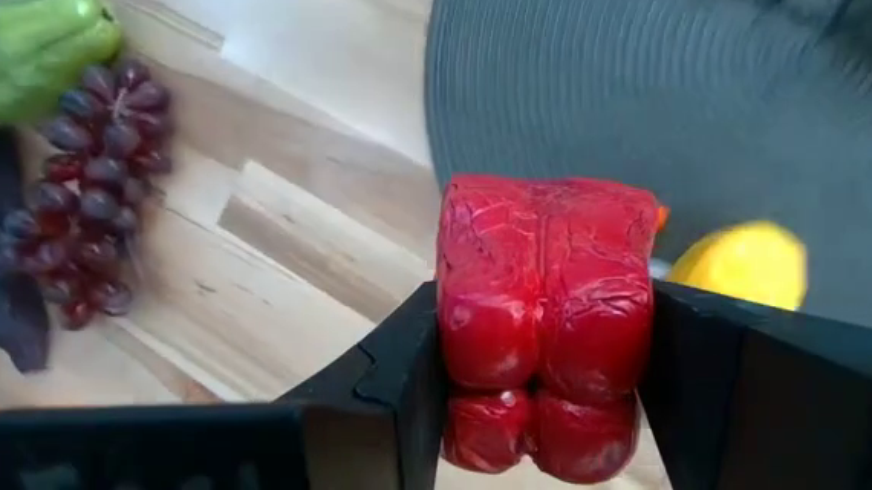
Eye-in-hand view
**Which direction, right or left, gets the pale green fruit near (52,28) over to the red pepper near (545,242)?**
right

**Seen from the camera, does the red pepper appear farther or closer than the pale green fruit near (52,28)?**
closer

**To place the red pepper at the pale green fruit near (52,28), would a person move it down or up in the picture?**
up

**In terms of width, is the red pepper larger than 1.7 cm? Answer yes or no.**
yes

